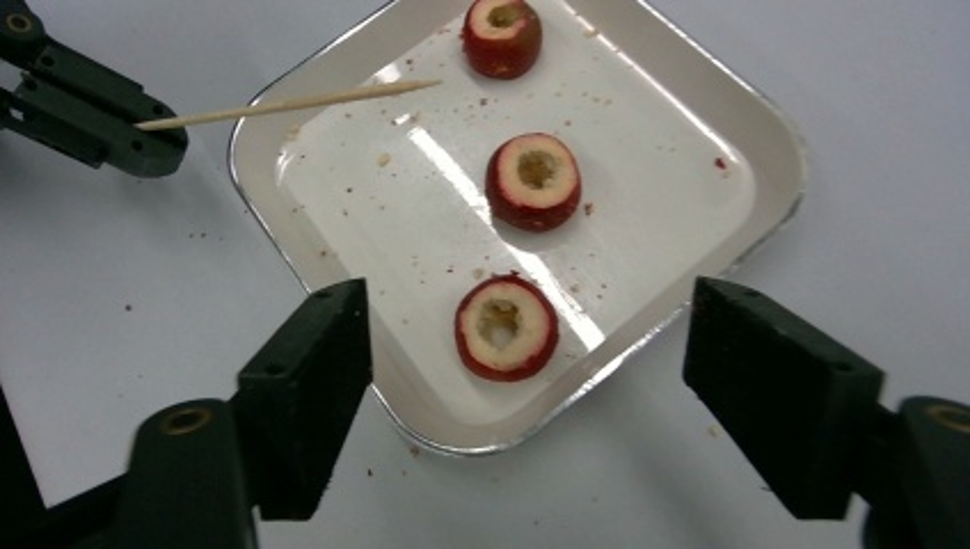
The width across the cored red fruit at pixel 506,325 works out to 28 millimetres.
